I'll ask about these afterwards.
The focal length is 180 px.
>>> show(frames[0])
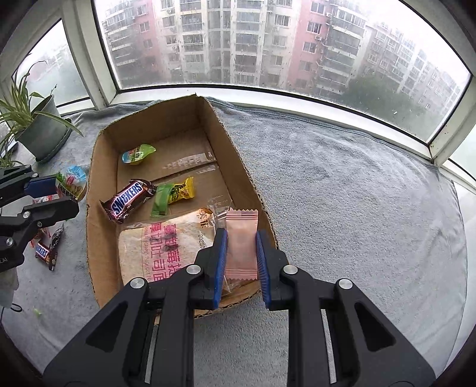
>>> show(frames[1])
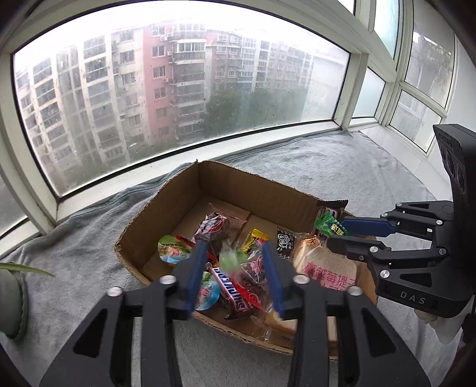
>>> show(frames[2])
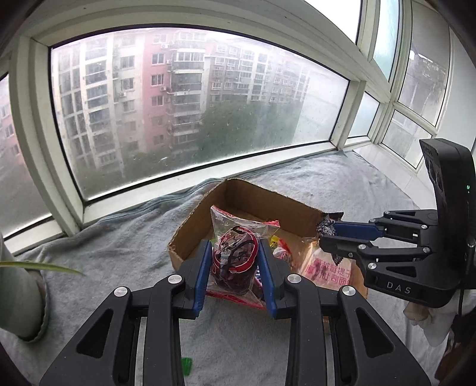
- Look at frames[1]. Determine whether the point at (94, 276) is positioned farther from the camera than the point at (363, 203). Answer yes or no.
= no
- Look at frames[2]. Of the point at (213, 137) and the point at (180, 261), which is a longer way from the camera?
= point at (213, 137)
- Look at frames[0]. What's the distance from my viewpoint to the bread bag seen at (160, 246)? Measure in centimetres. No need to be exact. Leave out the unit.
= 15
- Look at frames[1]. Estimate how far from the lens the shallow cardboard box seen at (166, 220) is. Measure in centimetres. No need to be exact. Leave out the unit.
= 22
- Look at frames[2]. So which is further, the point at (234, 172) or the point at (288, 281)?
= point at (234, 172)
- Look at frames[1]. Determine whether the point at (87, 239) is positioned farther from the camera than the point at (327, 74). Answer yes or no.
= no
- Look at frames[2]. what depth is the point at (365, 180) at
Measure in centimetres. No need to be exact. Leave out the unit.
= 52
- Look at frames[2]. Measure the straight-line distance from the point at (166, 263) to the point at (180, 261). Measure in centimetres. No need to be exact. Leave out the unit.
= 7
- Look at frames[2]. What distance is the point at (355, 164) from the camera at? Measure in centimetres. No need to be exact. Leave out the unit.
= 61
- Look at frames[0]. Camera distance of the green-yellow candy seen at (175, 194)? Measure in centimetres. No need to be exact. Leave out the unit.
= 21
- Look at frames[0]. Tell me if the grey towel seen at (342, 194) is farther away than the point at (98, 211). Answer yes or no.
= yes
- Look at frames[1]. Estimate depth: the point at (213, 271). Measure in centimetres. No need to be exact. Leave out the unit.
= 18
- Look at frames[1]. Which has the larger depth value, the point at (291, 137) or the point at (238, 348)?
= point at (291, 137)
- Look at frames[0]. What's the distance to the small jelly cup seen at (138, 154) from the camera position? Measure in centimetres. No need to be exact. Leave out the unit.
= 22
